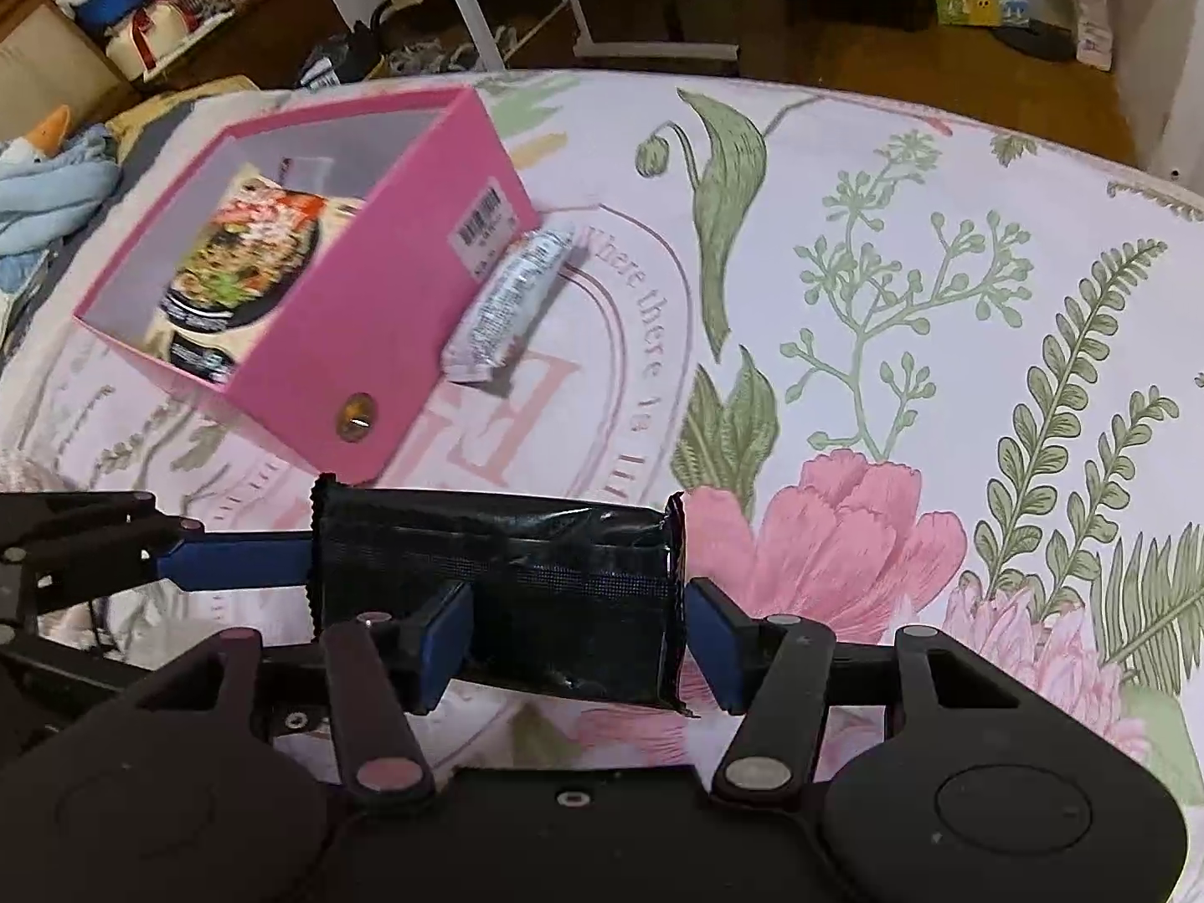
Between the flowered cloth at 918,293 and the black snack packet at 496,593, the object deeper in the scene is the flowered cloth.
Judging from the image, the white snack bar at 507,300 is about 0.105 m long.
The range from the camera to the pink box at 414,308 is 0.305 m.
